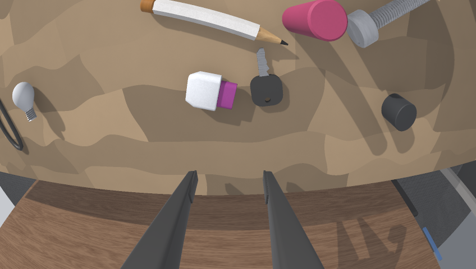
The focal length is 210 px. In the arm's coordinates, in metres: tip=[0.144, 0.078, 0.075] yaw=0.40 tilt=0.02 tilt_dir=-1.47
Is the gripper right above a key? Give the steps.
Key: at (265, 84)
Spot straight below the gripper: (230, 163)
Offset right in the picture ≈ 0.026 m
Offset up in the picture ≈ 0.068 m
Picture right, in the arm's axes = (cos(yaw), sin(yaw)) = (cos(0.40), sin(0.40)) = (0.921, 0.389)
Picture up, in the arm's axes = (-sin(yaw), cos(yaw)) = (-0.389, 0.921)
Move = offset right × picture right + offset up × picture up = 0.026 × (0.921, 0.389) + 0.068 × (-0.389, 0.921) = (-0.003, 0.073) m
Goal = tip + move = (0.144, 0.078) + (-0.003, 0.073) = (0.141, 0.151) m
Length of the move = √((-0.003)² + 0.073²) = 0.073 m
Lined up (within 0.02 m)? 0.073 ≥ 0.02, so no
